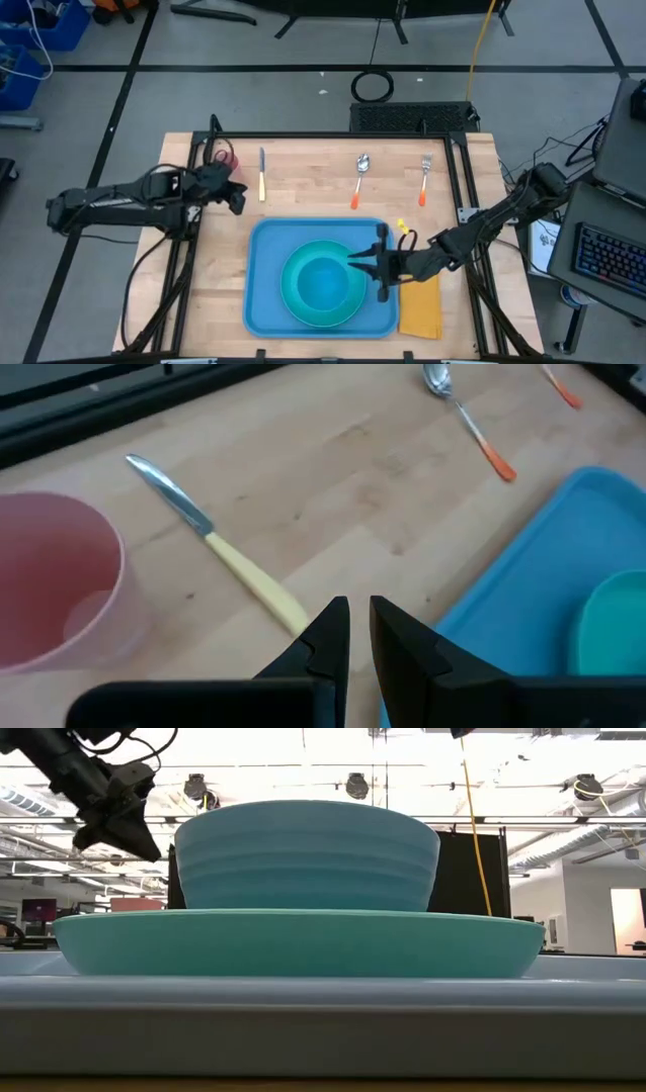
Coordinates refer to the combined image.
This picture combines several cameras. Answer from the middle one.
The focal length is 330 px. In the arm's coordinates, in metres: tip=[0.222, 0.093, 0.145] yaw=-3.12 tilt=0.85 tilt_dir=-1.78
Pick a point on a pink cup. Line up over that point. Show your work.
Pink cup: pixel (55, 583)
Spot straight below the gripper: (287, 666)
Error right in the picture ≈ -0.151 m
Error up in the picture ≈ 0.040 m
Picture right, in the arm's axes = (cos(yaw), sin(yaw)) = (cos(-3.12), sin(-3.12)) = (-1.000, -0.022)
Picture up, in the arm's axes = (-sin(yaw), cos(yaw)) = (0.022, -1.000)
Move = error right * picture right + error up * picture up = -0.151 * (-1.000, -0.022) + 0.040 * (0.022, -1.000) = (0.152, -0.037) m
Goal = tip + move = (0.222, 0.093) + (0.152, -0.037) = (0.374, 0.056) m
Length of the move = sqrt(0.152^2 + (-0.037)^2) = 0.156 m
Lined up already (within 0.02 m)? 0.156 >= 0.02, so no
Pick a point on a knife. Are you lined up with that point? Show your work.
Knife: pixel (217, 546)
Spot straight below the gripper: (287, 666)
Error right in the picture ≈ -0.061 m
Error up in the picture ≈ 0.089 m
Picture right, in the arm's axes = (cos(yaw), sin(yaw)) = (cos(-3.12), sin(-3.12)) = (-1.000, -0.022)
Picture up, in the arm's axes = (-sin(yaw), cos(yaw)) = (0.022, -1.000)
Move = error right * picture right + error up * picture up = -0.061 * (-1.000, -0.022) + 0.089 * (0.022, -1.000) = (0.063, -0.088) m
Goal = tip + move = (0.222, 0.093) + (0.063, -0.088) = (0.285, 0.005) m
Length of the move = sqrt(0.063^2 + (-0.088)^2) = 0.108 m
Lined up (within 0.02 m)? 0.108 >= 0.02, so no
